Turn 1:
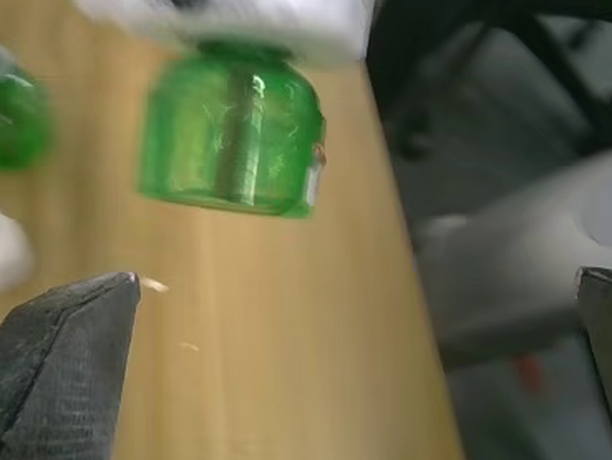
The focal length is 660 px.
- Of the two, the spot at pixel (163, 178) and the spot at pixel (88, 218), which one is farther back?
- the spot at pixel (88, 218)
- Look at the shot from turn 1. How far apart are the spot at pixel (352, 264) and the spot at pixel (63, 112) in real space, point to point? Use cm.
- 16.1 cm
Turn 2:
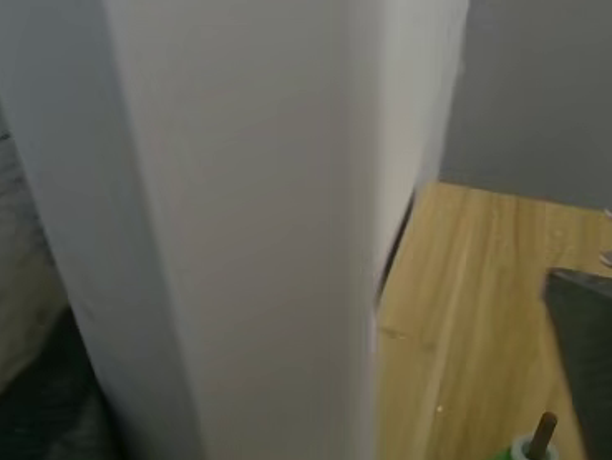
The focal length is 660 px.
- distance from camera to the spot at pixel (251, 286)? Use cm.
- 6.1 cm
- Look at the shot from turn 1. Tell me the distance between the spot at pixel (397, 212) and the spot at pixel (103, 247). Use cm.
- 14.1 cm
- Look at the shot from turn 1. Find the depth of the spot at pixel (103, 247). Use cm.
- 29.1 cm
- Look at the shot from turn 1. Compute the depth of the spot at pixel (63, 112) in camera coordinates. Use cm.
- 32.7 cm
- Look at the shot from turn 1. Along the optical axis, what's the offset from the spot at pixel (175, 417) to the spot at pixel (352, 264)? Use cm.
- 5.2 cm
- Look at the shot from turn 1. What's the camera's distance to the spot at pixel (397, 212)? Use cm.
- 33.0 cm
